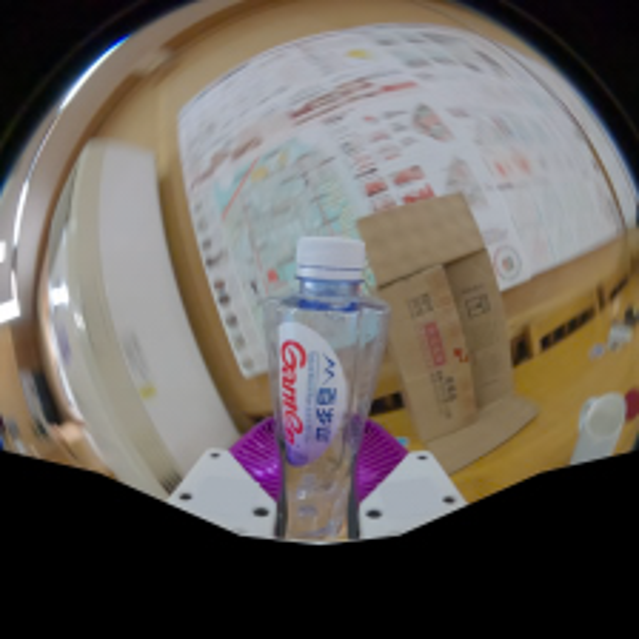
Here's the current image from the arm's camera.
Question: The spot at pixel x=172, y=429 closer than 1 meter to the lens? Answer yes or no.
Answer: Yes.

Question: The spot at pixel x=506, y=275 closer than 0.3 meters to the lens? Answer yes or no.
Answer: No.

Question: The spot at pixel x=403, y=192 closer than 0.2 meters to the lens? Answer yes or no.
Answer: No.

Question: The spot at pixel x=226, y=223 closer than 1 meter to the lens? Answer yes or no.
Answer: Yes.

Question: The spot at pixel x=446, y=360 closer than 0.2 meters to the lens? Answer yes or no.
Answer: No.

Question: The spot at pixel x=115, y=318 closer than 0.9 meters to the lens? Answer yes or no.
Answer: Yes.

